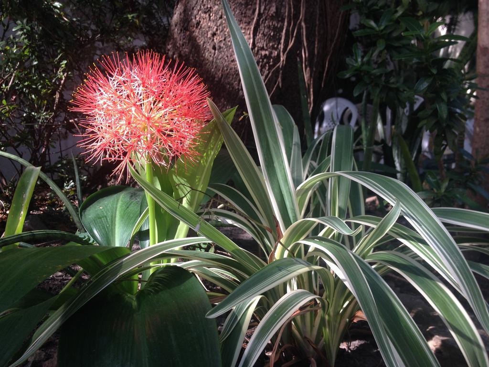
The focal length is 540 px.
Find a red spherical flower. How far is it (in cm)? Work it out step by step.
Position in the image: (141, 109)
Endpoints: (71, 109), (208, 108)
Size in pixels = √((208 - 71)² + (109 - 108)²) = 137 px
True size ≈ 17.3 cm
Depth = focal length × true size / size in pixels = 540 × 17.3 / 137 = 68.2 cm
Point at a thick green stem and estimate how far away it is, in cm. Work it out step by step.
Position in the image: (150, 204)
Endpoints: (148, 159), (153, 244)
Size in pixels = √((153 - 148)² + (244 - 159)²) = 85 px
True size ≈ 11.6 cm
Depth = focal length × true size / size in pixels = 540 × 11.6 / 85 = 73.7 cm
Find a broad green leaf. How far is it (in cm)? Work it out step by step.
Position in the image: (245, 167)
Endpoints: (210, 100), (274, 228)
Size in pixels = √((274 - 210)² + (228 - 100)²) = 143 px
True size ≈ 20.3 cm
Depth = focal length × true size / size in pixels = 540 × 20.3 / 143 = 76.7 cm
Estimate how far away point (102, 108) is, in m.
0.661
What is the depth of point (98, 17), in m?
1.114
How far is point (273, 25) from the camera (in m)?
1.009
